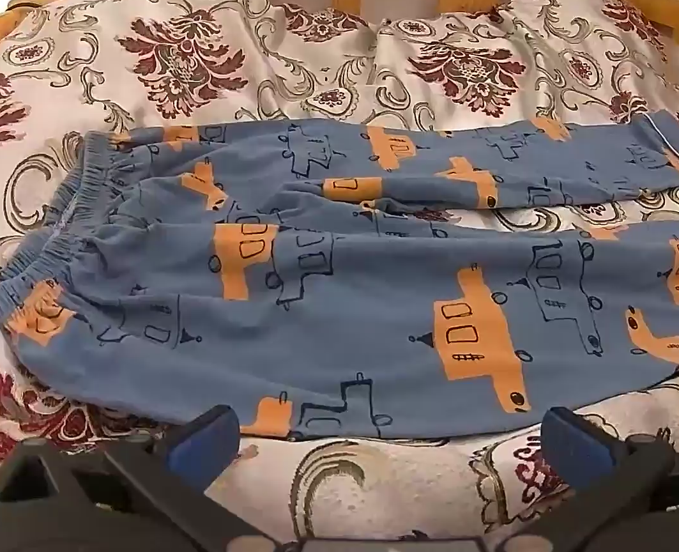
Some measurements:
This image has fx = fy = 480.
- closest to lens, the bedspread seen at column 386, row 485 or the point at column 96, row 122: The bedspread seen at column 386, row 485
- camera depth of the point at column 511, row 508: 15 cm
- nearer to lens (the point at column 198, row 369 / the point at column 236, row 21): The point at column 198, row 369
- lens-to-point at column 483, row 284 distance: 27 cm
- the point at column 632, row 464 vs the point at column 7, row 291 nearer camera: The point at column 632, row 464
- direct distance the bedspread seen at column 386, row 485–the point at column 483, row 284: 15 cm
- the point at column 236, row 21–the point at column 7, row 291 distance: 49 cm
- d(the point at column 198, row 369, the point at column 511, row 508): 15 cm
